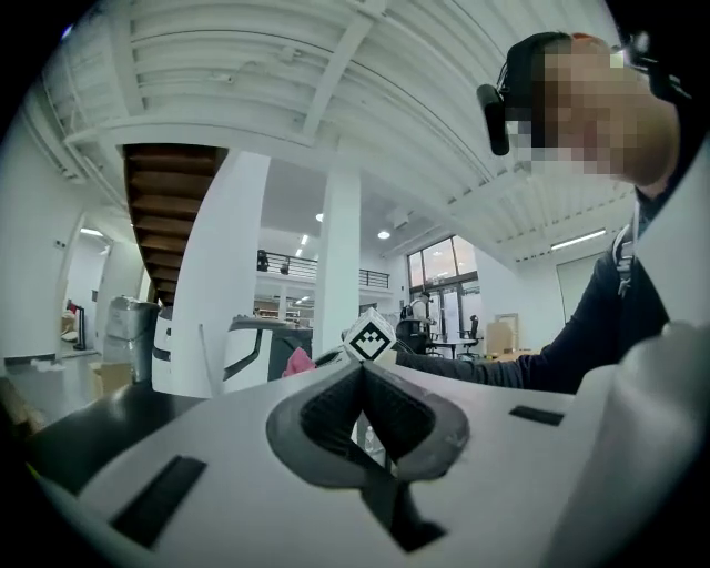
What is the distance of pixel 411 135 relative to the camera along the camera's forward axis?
1.211 m

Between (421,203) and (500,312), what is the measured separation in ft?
15.332

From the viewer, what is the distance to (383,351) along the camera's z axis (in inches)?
9.72

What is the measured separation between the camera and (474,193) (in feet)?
5.678

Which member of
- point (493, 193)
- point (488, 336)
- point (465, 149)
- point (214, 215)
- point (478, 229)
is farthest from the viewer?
point (488, 336)

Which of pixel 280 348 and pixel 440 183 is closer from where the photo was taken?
pixel 280 348

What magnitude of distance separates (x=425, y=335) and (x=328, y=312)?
145.8cm

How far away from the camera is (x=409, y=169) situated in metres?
1.604

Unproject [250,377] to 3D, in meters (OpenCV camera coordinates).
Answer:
(-0.793, 0.721, 0.981)

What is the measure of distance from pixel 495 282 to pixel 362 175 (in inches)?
207.85

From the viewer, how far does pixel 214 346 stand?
1112mm

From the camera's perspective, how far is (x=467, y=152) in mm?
1264

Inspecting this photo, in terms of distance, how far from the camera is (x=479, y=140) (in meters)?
1.099

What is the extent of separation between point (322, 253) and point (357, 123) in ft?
3.867

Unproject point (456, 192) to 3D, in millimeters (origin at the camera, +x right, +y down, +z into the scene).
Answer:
(1251, -1114, 1858)

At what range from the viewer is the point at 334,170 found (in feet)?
3.870

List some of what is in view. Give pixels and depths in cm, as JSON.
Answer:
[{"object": "cloth", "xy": [296, 363], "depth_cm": 27.9}]

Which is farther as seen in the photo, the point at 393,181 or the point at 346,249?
the point at 393,181
